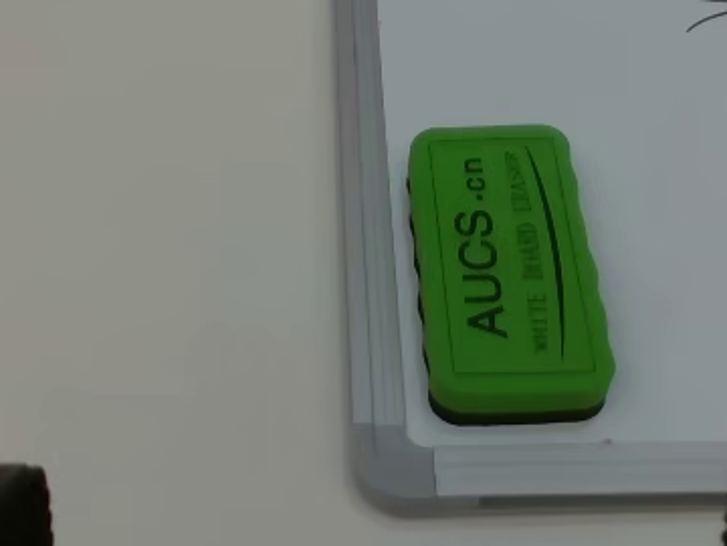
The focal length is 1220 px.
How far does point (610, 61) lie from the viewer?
1.667 feet

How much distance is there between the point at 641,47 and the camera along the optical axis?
20.19 inches

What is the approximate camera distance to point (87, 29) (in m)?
0.513

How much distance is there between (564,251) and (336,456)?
10.3 centimetres

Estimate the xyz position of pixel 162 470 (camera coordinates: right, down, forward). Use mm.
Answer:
(-65, 63, 401)

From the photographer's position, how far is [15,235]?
454 mm

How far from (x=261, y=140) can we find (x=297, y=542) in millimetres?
168

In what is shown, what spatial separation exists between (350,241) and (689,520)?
15.3 cm

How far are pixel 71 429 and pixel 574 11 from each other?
10.80 inches

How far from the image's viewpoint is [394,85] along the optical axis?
49.9 cm

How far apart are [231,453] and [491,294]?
0.101m

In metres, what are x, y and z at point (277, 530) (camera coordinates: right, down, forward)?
(-0.027, 0.080, 0.389)

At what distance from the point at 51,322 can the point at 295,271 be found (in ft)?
0.289

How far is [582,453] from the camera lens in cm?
40.3

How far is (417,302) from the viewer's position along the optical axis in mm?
434

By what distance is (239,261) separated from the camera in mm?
452

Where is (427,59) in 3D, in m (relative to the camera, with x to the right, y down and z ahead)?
(0.027, -0.089, 0.507)

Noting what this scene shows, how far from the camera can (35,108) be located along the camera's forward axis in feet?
1.605
